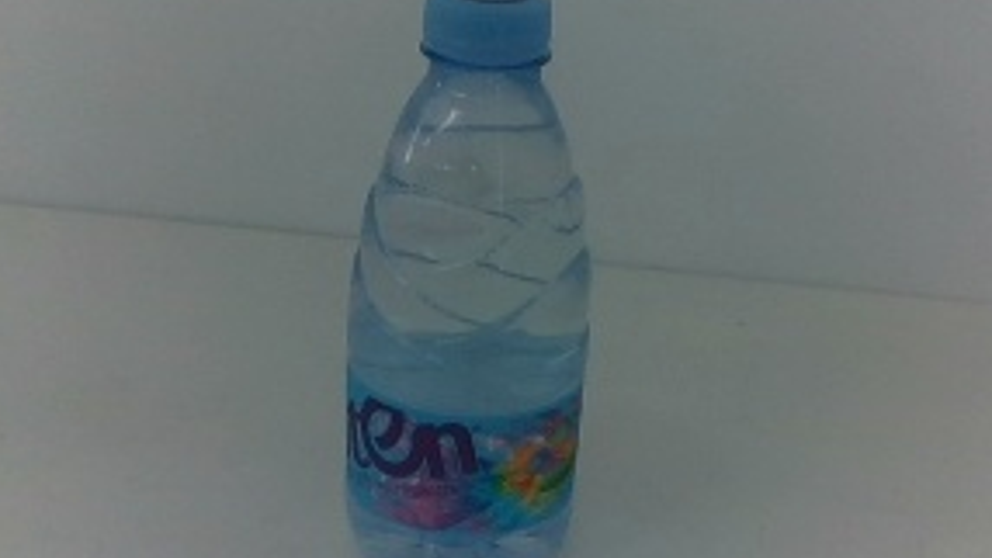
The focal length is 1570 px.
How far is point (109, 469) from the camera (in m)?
0.49
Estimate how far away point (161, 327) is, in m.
0.58
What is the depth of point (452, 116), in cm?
39.1
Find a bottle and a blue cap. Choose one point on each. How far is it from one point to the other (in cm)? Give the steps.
Bottle: pixel (469, 275), depth ~ 39.7 cm
Blue cap: pixel (483, 29), depth ~ 37.8 cm
Offset in the image plane ~ 5.9 cm
Depth offset = 39.7 - 37.8 = 1.9 cm
Straight-line distance = sqrt(offset in the image plane**2 + depth offset**2) = sqrt(5.9**2 + 1.9**2) = 6.2 cm
